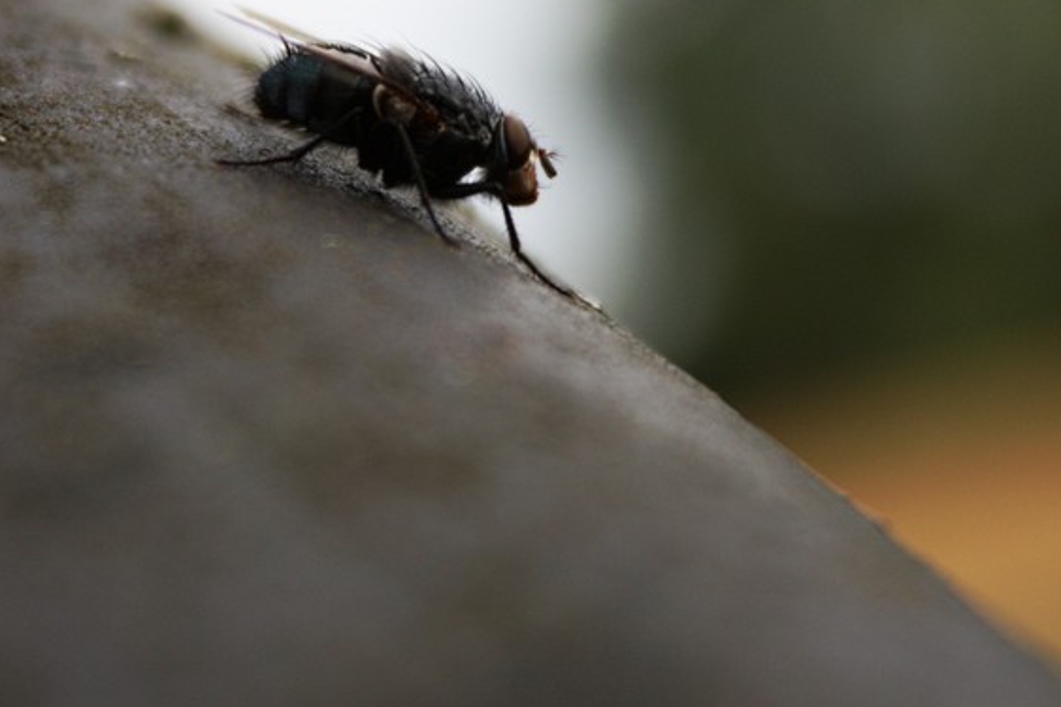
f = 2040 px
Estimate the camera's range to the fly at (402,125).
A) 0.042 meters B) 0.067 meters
B) 0.067 meters
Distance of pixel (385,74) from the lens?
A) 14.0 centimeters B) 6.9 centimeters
B) 6.9 centimeters
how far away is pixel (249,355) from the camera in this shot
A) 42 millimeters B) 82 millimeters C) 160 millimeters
A) 42 millimeters
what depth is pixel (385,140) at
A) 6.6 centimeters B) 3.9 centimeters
A) 6.6 centimeters
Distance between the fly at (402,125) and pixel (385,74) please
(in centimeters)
0.3 centimeters
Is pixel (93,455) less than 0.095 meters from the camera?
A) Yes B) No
A) Yes
